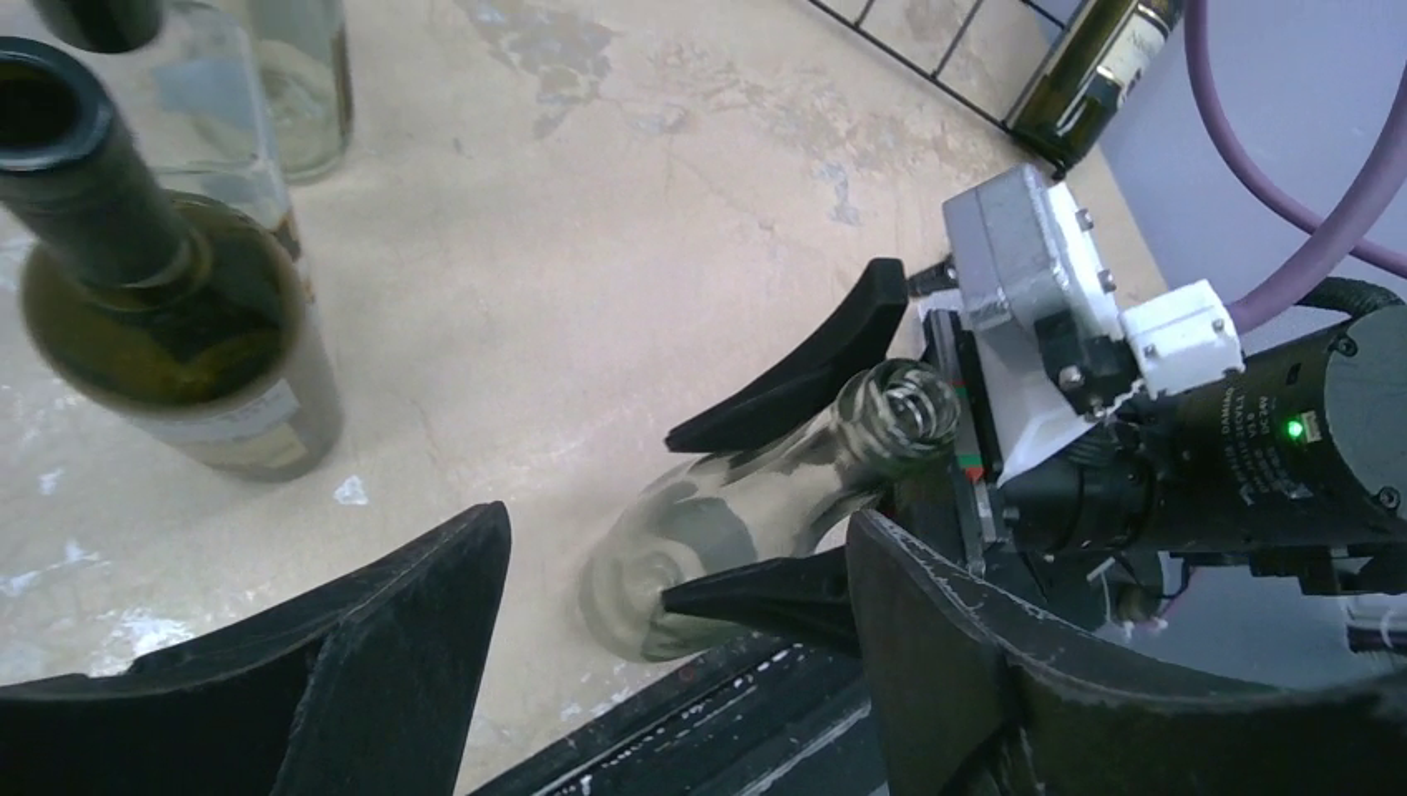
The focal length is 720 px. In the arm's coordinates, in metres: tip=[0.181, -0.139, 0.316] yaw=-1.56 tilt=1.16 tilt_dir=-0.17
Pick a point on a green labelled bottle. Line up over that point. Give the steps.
Green labelled bottle: at (168, 315)
Spot straight below the gripper: (500, 577)
Error right in the image: about -0.123 m
Error up in the image: about 0.062 m
Image right, in the arm's axes = (cos(yaw), sin(yaw)) = (cos(-1.56), sin(-1.56)) = (0.011, -1.000)
Image up, in the arm's axes = (-sin(yaw), cos(yaw)) = (1.000, 0.011)
Move = error right * image right + error up * image up = -0.123 * (0.011, -1.000) + 0.062 * (1.000, 0.011) = (0.061, 0.124) m
New position = tip + move = (0.181, -0.139) + (0.061, 0.124) = (0.242, -0.015) m
Length of the move = sqrt(0.061^2 + 0.124^2) = 0.138 m
Lined up before the move (within 0.02 m)? 0.138 >= 0.02, so no
